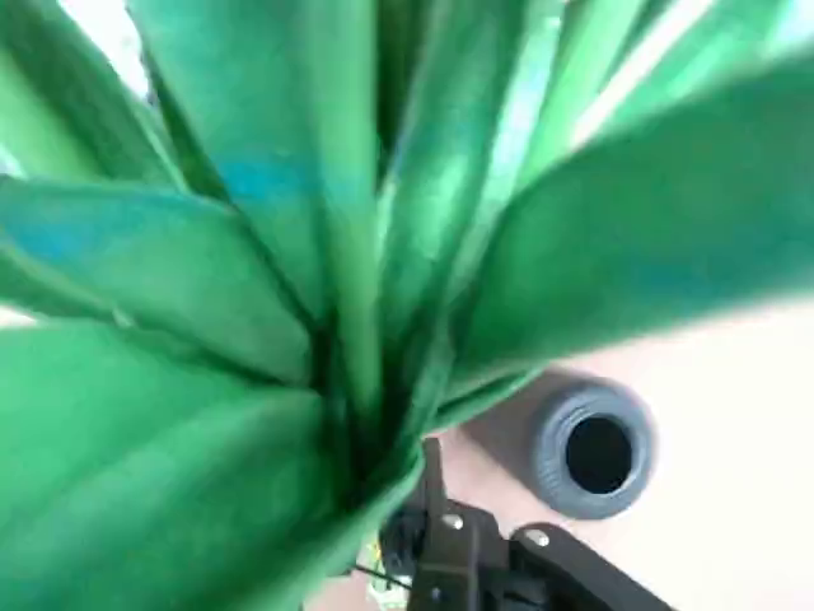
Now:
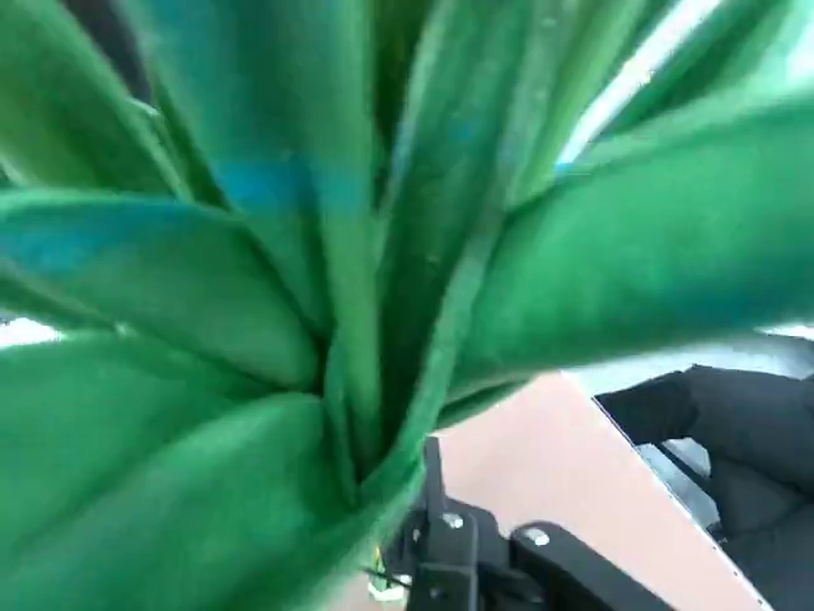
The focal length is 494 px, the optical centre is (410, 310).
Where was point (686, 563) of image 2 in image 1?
out of view
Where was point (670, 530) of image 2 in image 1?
out of view
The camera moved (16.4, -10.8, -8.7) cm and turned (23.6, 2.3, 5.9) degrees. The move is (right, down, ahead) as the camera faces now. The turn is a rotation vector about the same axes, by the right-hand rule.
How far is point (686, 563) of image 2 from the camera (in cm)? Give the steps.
Match in image 1: out of view, so can't triangulate
Estimated depth ~ 64.9 cm
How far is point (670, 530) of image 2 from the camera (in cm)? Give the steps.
Match in image 1: out of view, so can't triangulate
Estimated depth ~ 66.5 cm
